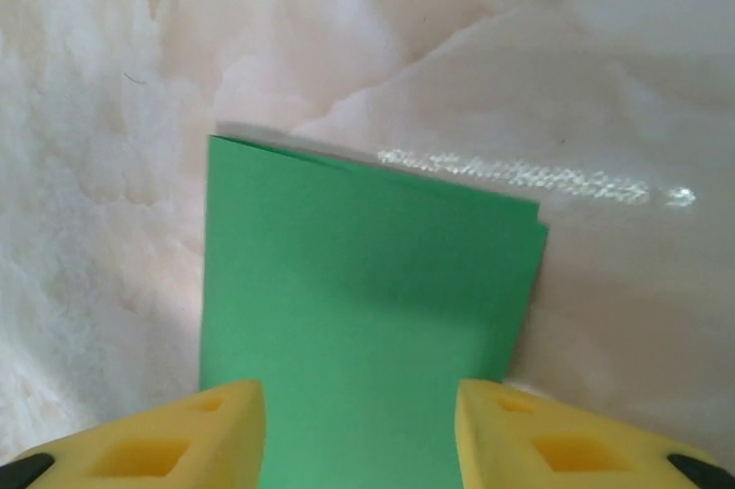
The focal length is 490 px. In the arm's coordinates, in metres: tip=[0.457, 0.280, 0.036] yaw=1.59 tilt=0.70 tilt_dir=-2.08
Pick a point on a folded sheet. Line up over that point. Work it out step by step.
Folded sheet: pixel (371, 288)
Where the gripper would land: (421, 362)
Gap right in the picture ≈ -0.014 m
Gap up in the picture ≈ 0.015 m
Picture right, in the arm's axes = (cos(yaw), sin(yaw)) = (cos(1.59), sin(1.59)) = (-0.019, 1.000)
Picture up, in the arm's axes = (-sin(yaw), cos(yaw)) = (-1.000, -0.019)
Move = gap right × picture right + gap up × picture up = -0.014 × (-0.019, 1.000) + 0.015 × (-1.000, -0.019) = (-0.015, -0.014) m
Goal = tip + move = (0.457, 0.280) + (-0.015, -0.014) = (0.442, 0.266) m
Distance to move = √((-0.015)² + (-0.014)²) = 0.021 m
Lined up to begin with (within 0.02 m)? 0.021 ≥ 0.02, so no
